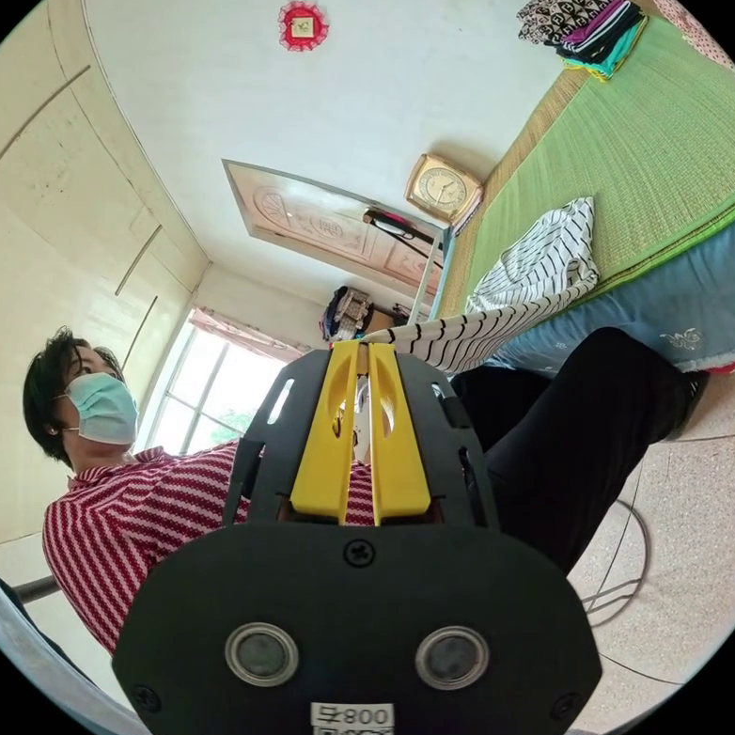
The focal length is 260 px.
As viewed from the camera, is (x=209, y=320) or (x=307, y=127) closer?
(x=307, y=127)

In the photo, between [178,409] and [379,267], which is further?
[178,409]

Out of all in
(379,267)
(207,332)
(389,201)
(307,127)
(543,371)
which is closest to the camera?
(543,371)

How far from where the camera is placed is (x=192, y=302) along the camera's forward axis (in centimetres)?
279.7

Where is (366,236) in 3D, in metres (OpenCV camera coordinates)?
(-0.003, -0.959, 1.785)

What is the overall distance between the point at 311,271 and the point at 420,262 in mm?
1129

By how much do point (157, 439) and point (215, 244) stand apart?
2.603 meters

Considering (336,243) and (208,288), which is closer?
(336,243)

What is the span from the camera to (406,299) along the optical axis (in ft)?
7.603

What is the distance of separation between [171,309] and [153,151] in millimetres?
1810

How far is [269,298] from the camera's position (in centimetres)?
295.9

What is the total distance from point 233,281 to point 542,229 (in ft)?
10.805

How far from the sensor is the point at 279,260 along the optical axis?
243.0 cm

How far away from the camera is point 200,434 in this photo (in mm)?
2849

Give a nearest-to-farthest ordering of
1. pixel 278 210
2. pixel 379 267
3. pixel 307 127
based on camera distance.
pixel 307 127, pixel 278 210, pixel 379 267

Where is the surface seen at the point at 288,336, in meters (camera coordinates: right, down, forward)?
(-0.917, -0.359, 2.935)

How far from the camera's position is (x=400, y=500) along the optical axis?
0.063 metres

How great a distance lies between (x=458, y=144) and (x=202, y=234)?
8.992 feet

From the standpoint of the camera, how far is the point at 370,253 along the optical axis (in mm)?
1995

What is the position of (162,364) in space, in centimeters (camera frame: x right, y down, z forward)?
(-253.3, -0.4, 265.0)

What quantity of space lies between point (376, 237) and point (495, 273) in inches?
50.23

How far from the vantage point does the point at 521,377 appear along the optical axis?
638mm

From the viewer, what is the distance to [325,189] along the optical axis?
1.418 metres
